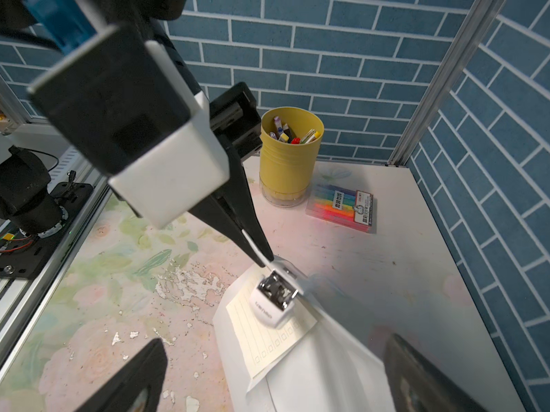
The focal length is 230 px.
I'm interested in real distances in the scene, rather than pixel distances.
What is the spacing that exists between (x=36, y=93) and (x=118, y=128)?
19 mm

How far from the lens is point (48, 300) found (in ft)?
1.135

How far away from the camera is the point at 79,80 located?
0.061m

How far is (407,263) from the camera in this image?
1.535 feet

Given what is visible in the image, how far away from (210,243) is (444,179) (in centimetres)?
52.1

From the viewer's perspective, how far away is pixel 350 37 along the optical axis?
0.491 metres

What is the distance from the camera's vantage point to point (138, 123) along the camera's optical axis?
67 mm

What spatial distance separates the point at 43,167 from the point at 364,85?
25.50 inches

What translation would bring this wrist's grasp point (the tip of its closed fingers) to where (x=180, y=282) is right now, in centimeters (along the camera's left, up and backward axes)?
(15.8, -6.9, -29.3)

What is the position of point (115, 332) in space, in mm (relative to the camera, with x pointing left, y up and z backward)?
(237, -175, -330)

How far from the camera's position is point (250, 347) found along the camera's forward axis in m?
0.197

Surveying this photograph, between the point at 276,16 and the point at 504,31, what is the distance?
40.0cm

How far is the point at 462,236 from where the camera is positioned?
472mm

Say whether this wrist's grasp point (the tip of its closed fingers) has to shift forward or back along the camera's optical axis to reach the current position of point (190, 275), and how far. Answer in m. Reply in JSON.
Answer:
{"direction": "forward", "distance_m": 0.303}

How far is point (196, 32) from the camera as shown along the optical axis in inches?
19.06

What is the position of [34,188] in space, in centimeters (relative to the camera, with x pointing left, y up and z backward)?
(37.4, 2.5, -35.0)

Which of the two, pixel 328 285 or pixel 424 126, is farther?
pixel 424 126

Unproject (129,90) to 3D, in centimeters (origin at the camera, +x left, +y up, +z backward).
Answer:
(4.0, 3.0, -6.4)

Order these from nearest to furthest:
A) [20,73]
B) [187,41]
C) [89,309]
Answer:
[89,309], [187,41], [20,73]

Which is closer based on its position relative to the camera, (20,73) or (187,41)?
(187,41)

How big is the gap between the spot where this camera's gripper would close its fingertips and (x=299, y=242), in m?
0.380

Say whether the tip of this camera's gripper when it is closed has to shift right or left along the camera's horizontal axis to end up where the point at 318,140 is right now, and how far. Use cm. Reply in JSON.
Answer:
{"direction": "right", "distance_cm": 7.7}

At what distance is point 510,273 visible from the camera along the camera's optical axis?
380 millimetres

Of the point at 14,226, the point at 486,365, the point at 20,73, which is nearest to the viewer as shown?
the point at 486,365

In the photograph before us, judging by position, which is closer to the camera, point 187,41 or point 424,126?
point 187,41

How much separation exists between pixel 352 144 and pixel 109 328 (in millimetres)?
669

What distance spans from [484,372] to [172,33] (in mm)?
796
